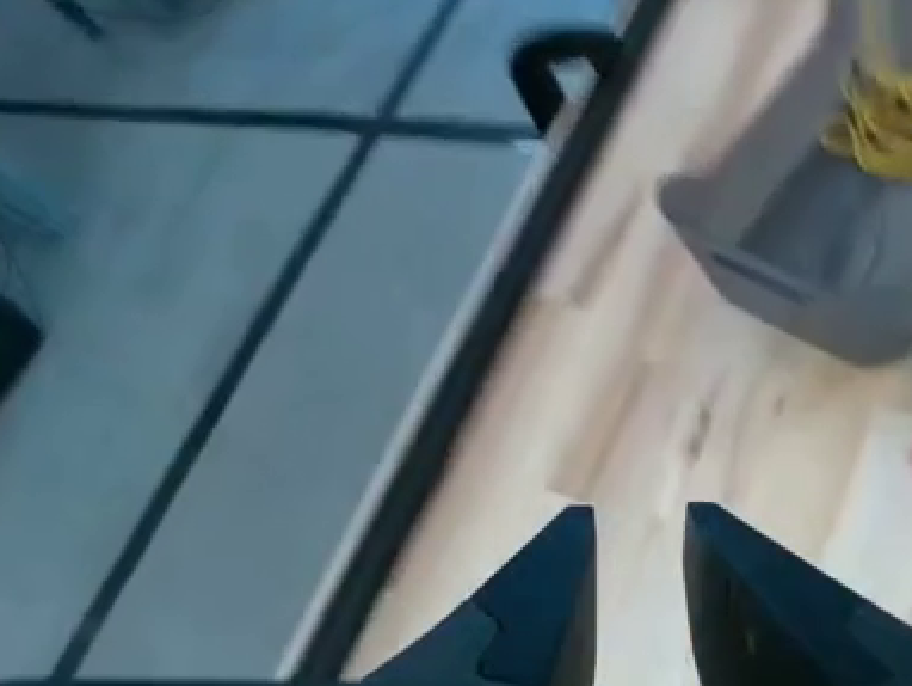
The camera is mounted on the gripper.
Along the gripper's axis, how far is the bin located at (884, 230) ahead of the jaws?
33.4 centimetres
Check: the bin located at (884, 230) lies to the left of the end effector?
no
